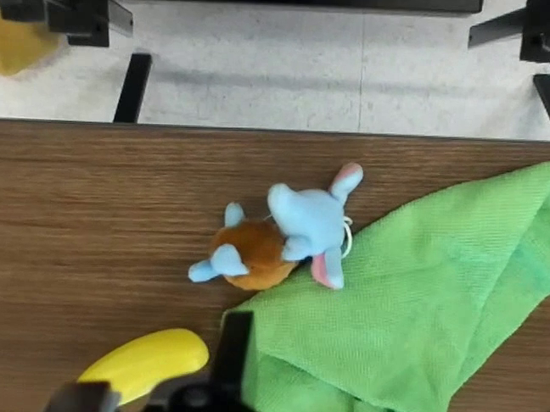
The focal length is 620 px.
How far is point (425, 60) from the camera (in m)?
1.027
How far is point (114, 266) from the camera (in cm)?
37.8
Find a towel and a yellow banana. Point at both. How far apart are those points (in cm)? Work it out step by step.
Towel: at (408, 296), depth ≈ 37.2 cm
Yellow banana: at (153, 364), depth ≈ 37.9 cm
Gap in the image plane ≈ 16.0 cm
Depth gap = 37.9 - 37.2 = 0.7 cm
Total distance = √(gap in the image plane² + depth gap²) = √(16.0² + 0.7²) = 16.0 cm
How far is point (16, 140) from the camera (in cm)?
35.2
